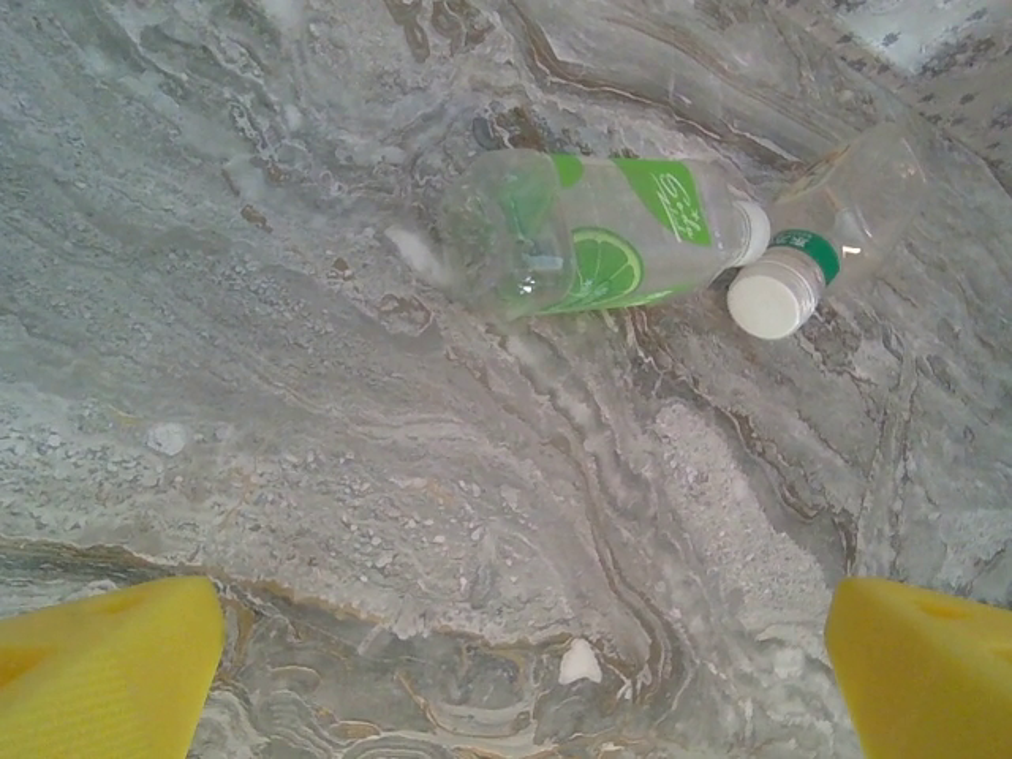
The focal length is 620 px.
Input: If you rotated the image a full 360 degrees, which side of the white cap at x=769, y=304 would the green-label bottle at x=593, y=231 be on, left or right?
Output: Left
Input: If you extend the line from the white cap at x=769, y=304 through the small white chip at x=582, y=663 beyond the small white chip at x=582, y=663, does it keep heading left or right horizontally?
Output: Left
